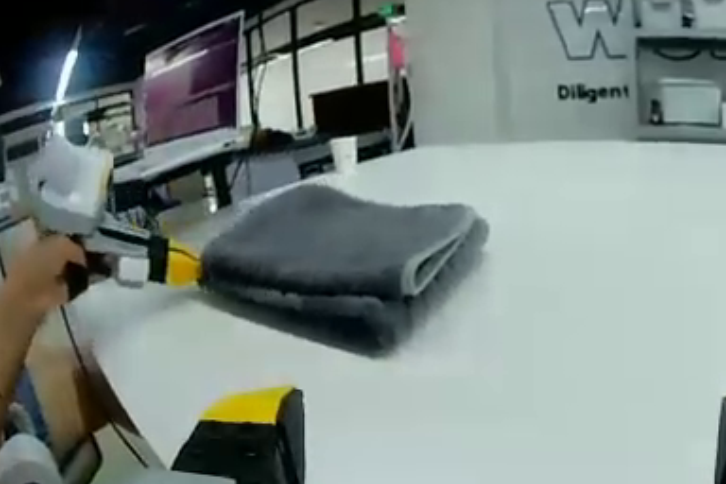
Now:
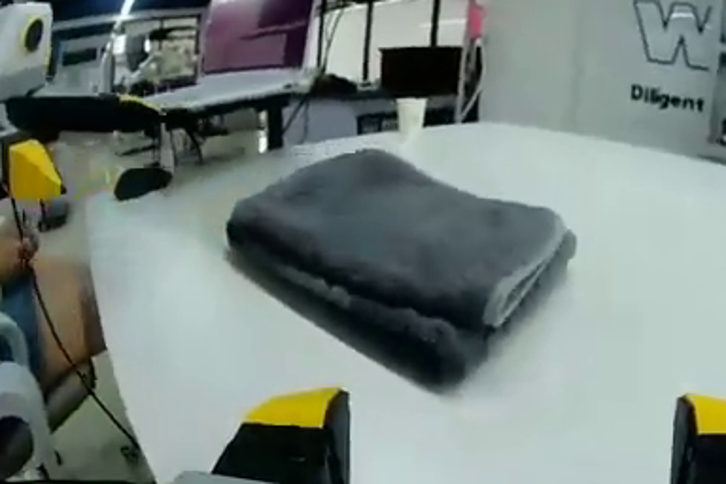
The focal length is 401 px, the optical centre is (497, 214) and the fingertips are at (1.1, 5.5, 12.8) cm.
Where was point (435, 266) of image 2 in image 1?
[363, 260]
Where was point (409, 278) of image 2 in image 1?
[343, 272]
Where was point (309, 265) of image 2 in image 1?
[265, 282]
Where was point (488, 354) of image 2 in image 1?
[414, 321]
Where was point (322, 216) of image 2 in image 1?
[272, 243]
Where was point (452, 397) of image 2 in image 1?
[387, 360]
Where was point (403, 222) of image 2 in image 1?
[337, 234]
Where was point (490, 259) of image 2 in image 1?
[407, 246]
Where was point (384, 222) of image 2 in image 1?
[322, 237]
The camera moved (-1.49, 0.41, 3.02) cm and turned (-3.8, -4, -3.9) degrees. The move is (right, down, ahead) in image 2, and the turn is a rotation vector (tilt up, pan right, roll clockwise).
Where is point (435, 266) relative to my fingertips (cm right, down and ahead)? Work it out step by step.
Match in image 1: (363, 260)
Lens distortion: too large to triangulate
Depth by eye ≈ 21.5 cm
Right of the camera = (x − centre x) × depth ÷ focal length = (435 − 497) × 21.5 ÷ 401 = -3.3 cm
Down from the camera = (y − centre y) × depth ÷ focal length = (266 − 214) × 21.5 ÷ 401 = 2.8 cm
Offset = (right, down, depth) − fingertips = (-3.3, 2.8, 21.5) − (1.1, 5.5, 12.8) = (-4.4, -2.7, 8.7) cm
Between the fingers? no
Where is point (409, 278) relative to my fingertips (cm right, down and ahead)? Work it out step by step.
Match in image 1: (343, 272)
Lens distortion: too large to triangulate
Depth by eye ≈ 20.5 cm
Right of the camera ≈ -4.6 cm
Down from the camera ≈ 3.4 cm
Offset = (right, down, depth) − fingertips = (-4.6, 3.4, 20.5) − (1.1, 5.5, 12.8) = (-5.7, -2.1, 7.7) cm
Between the fingers? no
